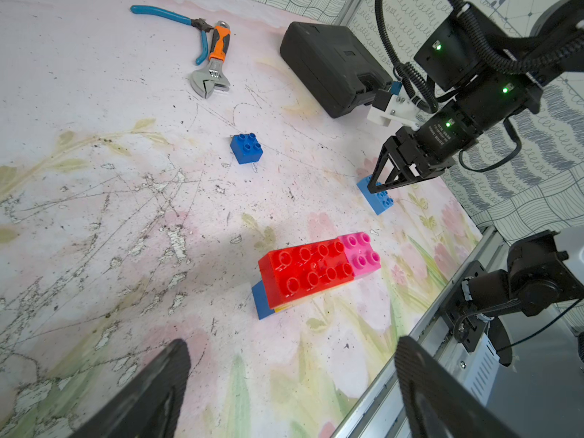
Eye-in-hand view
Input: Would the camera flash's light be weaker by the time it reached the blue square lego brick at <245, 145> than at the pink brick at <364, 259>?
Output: yes
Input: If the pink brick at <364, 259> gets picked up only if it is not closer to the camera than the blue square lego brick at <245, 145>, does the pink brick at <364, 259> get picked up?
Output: no
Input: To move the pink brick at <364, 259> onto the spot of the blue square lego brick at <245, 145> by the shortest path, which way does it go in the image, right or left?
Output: left
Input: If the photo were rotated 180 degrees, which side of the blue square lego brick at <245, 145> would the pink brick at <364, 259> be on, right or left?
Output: left
